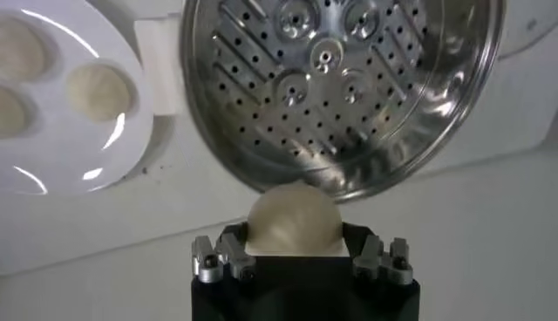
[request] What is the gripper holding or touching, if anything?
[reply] It is holding a pale, round, dough-like bun.
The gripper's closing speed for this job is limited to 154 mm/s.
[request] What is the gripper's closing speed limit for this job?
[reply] 154 mm/s
[request] What's the depth of the baozi seen at (290, 220) in this frame?
[reply] 22.2 centimetres
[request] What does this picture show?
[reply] It shows a gripper with a pale round bun in front of a perforated metal steamer tray, with a white plate of similar buns to the left.
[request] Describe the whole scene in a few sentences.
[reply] A black gripper at the bottom of the view holds a pale, round, dough-like bun next to a shiny metal steamer tray with many small holes. To the left, a white plate carries more pale round pieces. Everything sits on a light-coloured surface.
